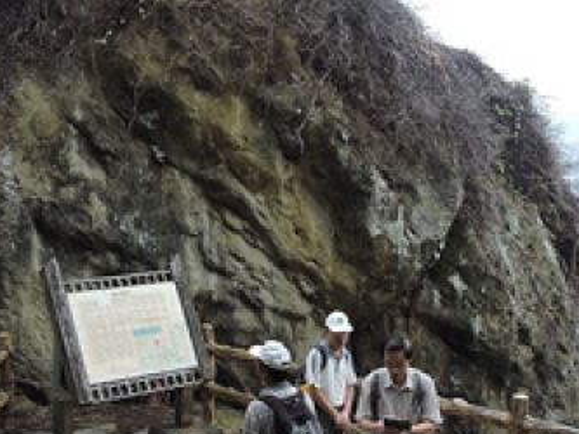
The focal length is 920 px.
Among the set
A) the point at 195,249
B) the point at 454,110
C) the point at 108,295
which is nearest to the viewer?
the point at 108,295

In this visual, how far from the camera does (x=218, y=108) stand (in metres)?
10.1

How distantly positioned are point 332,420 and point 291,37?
5300 mm

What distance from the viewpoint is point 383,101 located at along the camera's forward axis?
10.9 metres

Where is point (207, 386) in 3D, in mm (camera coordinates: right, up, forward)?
(-770, -1579, 8611)

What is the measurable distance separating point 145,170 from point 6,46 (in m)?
2.01

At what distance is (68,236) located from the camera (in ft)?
30.4

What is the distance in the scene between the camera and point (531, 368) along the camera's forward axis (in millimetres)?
11248

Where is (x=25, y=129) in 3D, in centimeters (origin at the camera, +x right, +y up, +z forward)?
(-275, 91, 938)

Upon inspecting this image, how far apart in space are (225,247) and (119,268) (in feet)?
3.81

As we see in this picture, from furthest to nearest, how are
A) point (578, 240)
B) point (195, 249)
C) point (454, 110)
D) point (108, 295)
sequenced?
point (578, 240), point (454, 110), point (195, 249), point (108, 295)

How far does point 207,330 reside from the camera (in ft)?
28.9

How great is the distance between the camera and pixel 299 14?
419 inches

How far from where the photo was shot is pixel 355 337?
409 inches

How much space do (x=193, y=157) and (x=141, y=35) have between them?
1480 millimetres

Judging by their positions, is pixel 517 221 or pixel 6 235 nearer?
pixel 6 235

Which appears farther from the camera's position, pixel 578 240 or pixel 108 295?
pixel 578 240

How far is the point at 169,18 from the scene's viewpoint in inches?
398

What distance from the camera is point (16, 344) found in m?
8.73

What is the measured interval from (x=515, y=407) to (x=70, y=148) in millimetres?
5274

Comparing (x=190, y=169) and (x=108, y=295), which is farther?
(x=190, y=169)

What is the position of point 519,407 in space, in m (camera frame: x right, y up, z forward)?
(1.61, -1.34, 6.61)

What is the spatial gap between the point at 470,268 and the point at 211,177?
3.42 metres
